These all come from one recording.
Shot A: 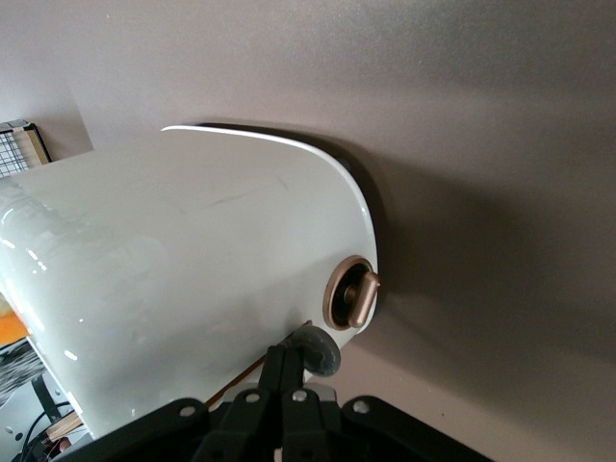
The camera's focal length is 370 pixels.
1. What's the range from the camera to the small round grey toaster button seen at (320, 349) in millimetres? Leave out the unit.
154
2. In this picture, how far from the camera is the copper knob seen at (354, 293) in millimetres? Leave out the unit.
190
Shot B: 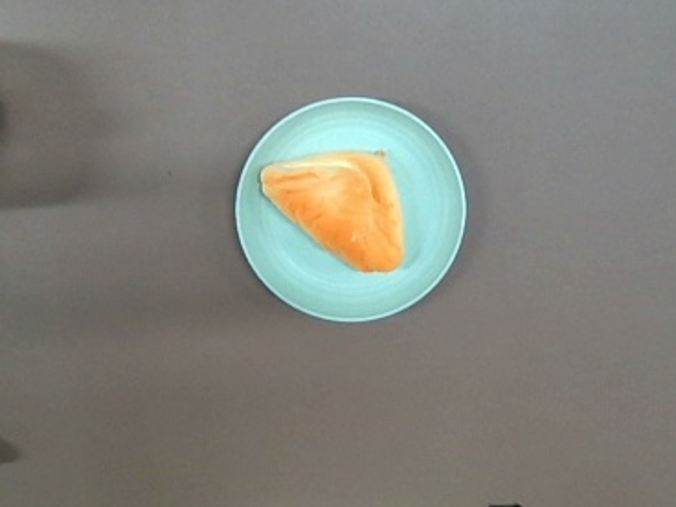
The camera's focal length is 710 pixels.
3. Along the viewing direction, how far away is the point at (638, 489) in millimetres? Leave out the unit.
709
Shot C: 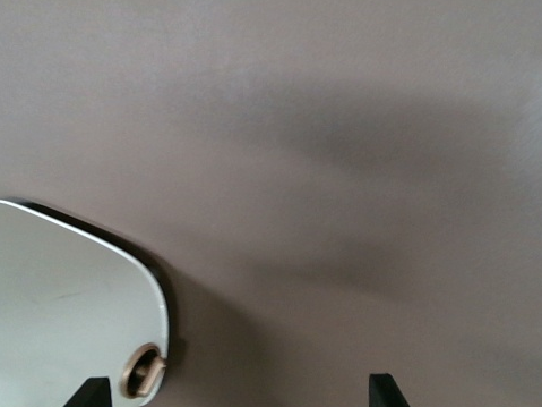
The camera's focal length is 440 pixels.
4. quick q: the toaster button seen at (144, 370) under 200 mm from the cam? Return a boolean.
false
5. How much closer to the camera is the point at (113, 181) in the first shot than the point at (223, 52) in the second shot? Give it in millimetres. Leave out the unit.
426
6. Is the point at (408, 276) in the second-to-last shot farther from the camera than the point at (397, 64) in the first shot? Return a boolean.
true
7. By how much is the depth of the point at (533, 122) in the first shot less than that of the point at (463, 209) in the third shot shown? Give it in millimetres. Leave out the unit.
93
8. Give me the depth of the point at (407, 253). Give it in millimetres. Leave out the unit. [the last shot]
253
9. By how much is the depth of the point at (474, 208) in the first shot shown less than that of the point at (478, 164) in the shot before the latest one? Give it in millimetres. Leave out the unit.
450
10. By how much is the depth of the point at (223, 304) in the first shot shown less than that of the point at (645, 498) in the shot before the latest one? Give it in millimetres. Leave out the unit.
572
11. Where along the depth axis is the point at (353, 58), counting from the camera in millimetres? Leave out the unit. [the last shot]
253
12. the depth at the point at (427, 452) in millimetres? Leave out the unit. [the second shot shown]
702
